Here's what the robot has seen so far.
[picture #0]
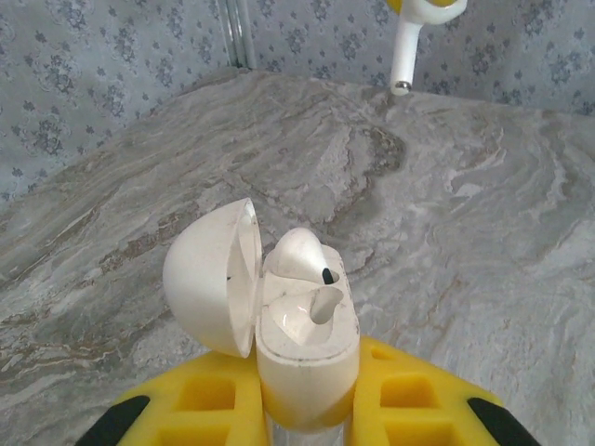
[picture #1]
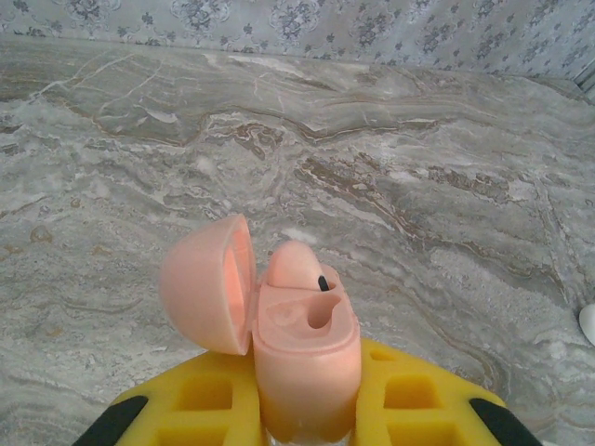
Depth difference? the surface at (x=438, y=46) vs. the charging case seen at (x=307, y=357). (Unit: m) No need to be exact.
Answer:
0.50 meters
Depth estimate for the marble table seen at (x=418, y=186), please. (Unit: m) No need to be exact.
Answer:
0.41 meters
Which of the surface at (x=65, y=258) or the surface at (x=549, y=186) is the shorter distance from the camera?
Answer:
the surface at (x=65, y=258)
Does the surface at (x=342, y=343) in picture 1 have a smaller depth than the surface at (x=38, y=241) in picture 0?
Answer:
yes
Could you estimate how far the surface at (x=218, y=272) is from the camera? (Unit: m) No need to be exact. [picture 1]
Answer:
0.06 meters
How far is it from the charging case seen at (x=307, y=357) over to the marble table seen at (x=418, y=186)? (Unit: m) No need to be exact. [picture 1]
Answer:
0.39 meters
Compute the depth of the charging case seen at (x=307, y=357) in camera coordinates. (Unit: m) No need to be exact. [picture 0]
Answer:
0.06 meters
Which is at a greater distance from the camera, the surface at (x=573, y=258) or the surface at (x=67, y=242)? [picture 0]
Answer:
the surface at (x=67, y=242)
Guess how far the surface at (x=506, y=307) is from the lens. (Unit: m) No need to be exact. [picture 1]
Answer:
0.36 meters
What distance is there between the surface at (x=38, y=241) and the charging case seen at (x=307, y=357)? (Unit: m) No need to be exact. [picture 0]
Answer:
0.44 meters
